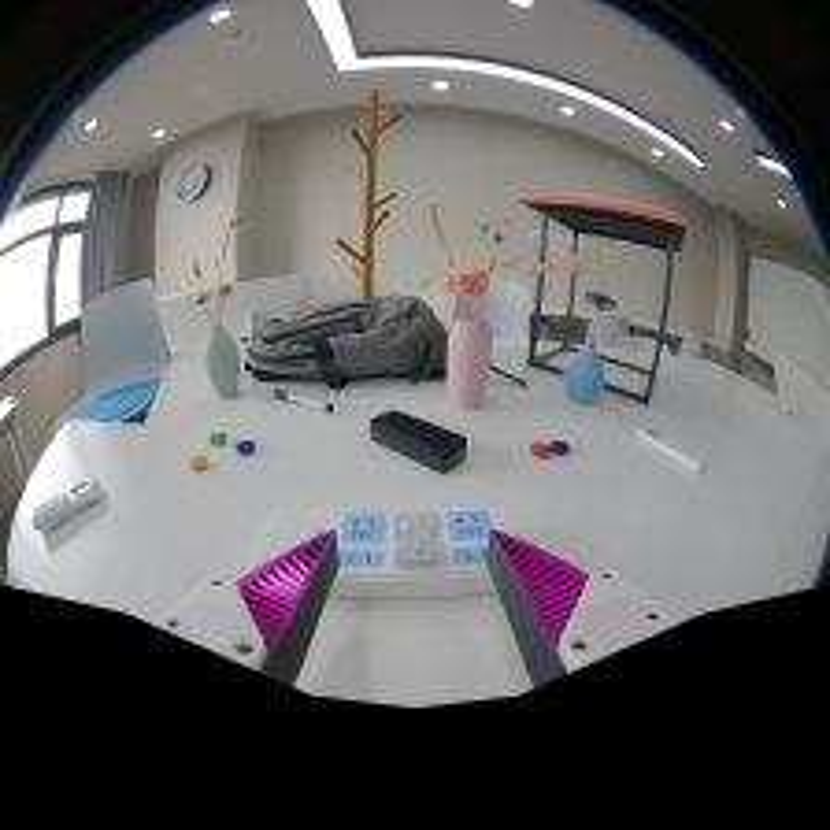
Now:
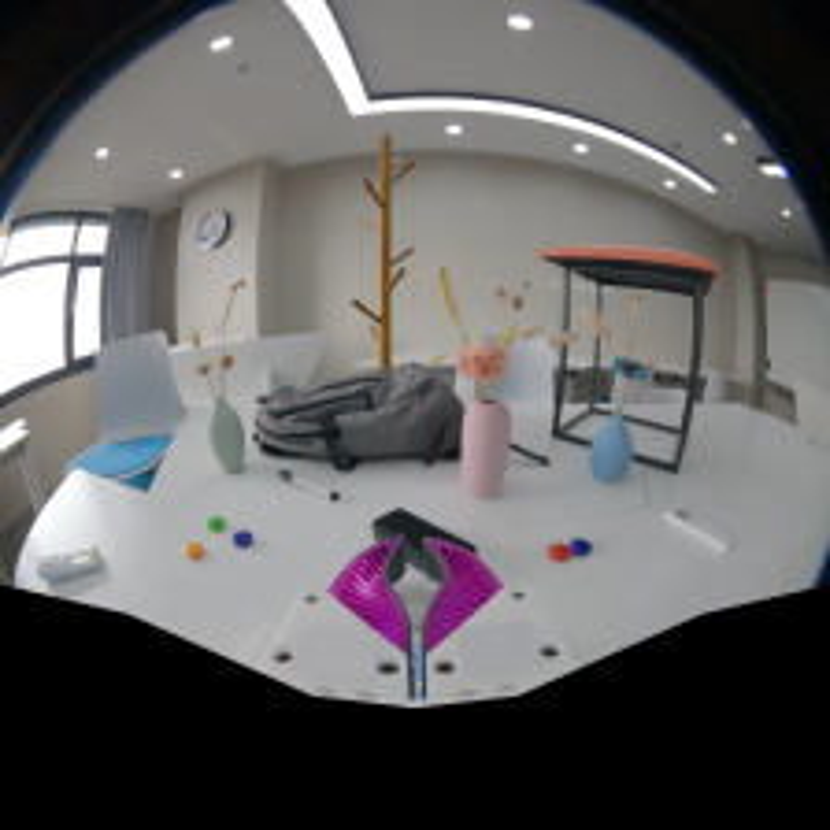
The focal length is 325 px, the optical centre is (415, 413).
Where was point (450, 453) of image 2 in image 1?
[434, 373]
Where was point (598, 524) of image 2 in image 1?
[575, 433]
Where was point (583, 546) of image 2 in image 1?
[562, 447]
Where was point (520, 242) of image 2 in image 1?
[501, 192]
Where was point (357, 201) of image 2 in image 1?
[340, 151]
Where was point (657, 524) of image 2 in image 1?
[630, 439]
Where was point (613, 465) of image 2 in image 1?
[586, 387]
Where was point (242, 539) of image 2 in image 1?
[245, 447]
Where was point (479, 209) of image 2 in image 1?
[461, 160]
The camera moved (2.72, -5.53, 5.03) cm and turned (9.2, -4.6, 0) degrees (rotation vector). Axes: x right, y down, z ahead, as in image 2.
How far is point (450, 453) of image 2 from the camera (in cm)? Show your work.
Match in image 1: (434, 373)
Lens distortion: small
Corrected for the turn = (434, 373) rotated by (-9.2, 4.6, 0) degrees = (460, 425)
Disparity in y = 425 - 453 = -28 px
Pixels from centre = 425 - 413 = 12 px
Depth = (focal length * move down - pixels from centre * move ahead) / disparity = (325 * (-5.53) - 12 * 5.03) / (-28) = (-1797.25 - 60.36) / (-28) = -1857.61 / (-28) = 66.3 cm
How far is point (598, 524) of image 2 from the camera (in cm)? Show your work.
Match in image 1: (575, 433)
Lens distortion: too large to triangulate
Estimated depth ≈ 40.8 cm
